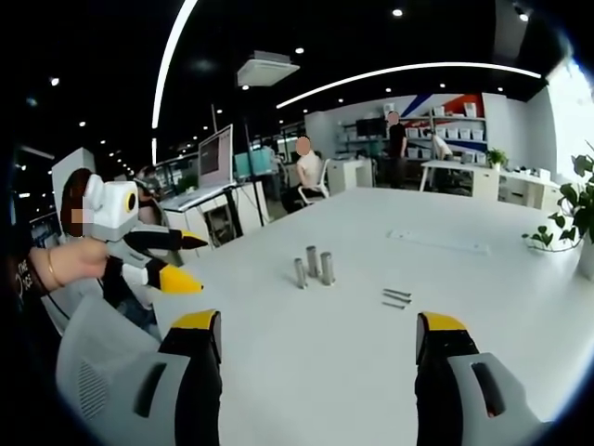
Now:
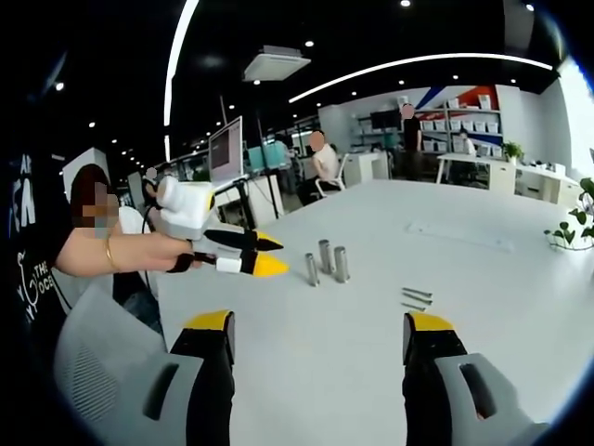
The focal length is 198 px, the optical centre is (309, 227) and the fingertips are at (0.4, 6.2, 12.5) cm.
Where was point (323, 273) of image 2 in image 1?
[310, 277]
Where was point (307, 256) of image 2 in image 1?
[296, 261]
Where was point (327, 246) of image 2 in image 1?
[314, 252]
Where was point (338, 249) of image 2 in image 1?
[324, 254]
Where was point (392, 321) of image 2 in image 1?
[376, 322]
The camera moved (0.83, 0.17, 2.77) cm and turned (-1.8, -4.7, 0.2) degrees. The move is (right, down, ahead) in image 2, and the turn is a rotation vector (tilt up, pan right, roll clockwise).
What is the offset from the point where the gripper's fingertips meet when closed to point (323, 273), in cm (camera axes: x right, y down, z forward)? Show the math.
Match in image 1: (310, 277)
Lens distortion: small
Corrected for the turn = (310, 277) rotated by (1.8, 4.7, -0.2) degrees = (326, 271)
Disparity in x = 326 - 323 = 3 px, too small to triangulate
Depth ≈ 37.2 cm
Right of the camera ≈ 2.7 cm
Down from the camera ≈ 8.9 cm
From the fingertips = (right, down, depth) - fingertips = (2.7, 8.9, 37.2) - (0.4, 6.2, 12.5) = (2.3, 2.7, 24.7) cm
Would closing now pinch that exact spot? no
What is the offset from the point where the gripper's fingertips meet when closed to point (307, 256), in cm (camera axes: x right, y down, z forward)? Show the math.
Match in image 1: (296, 261)
Lens distortion: small
Corrected for the turn = (296, 261) rotated by (1.8, 4.7, -0.2) degrees = (312, 255)
Disparity in x = 312 - 307 = 5 px, too small to triangulate
Depth ≈ 33.9 cm
Right of the camera = (x - centre x) × depth / focal length = (307 - 309) × 33.9 / 198 = -0.3 cm
Down from the camera = (y - centre y) × depth / focal length = (256 - 227) × 33.9 / 198 = 5.0 cm
From the fingertips = (right, down, depth) - fingertips = (-0.3, 5.0, 33.9) - (0.4, 6.2, 12.5) = (-0.7, -1.2, 21.4) cm
Would closing now pinch that exact spot? no
